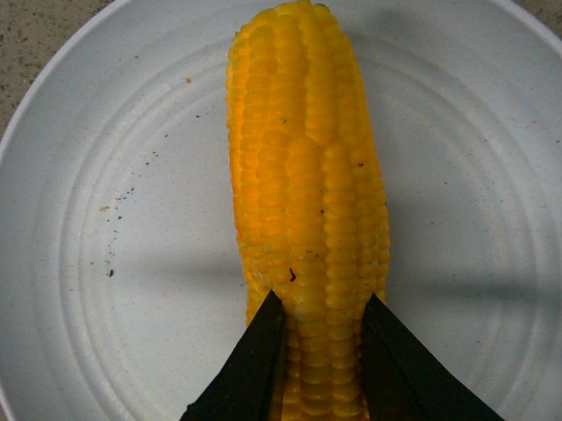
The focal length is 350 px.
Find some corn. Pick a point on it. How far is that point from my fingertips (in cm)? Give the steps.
Where the fingertips would meet: at (308, 293), depth ~ 10.0 cm
Corn: at (311, 223), depth ~ 8.4 cm
Ahead = object depth - fingertip depth = 8.4 - 10.0 = -1.6 cm
Right of the fingertips ~ -0.1 cm
Down from the fingertips ~ -2.0 cm
Straight-line distance = sqrt(ahead**2 + right**2 + down**2) = sqrt((-1.6)**2 + (-0.1)**2 + (-2.0)**2) = 2.6 cm
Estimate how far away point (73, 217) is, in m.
0.137
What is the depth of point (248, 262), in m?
0.094
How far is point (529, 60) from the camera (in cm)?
10.5
